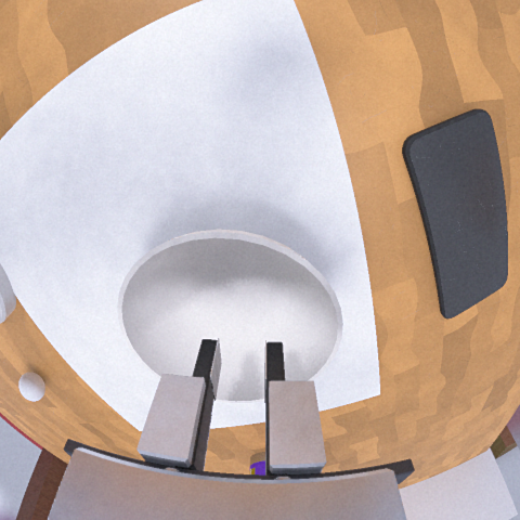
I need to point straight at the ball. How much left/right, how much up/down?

284 millimeters left, then 137 millimeters down

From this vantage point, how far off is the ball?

225 millimeters

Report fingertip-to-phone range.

167 millimeters

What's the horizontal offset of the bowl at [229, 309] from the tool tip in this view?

14 millimeters left

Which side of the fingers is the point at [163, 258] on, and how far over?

46 millimeters left

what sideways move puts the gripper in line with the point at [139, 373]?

114 millimeters left

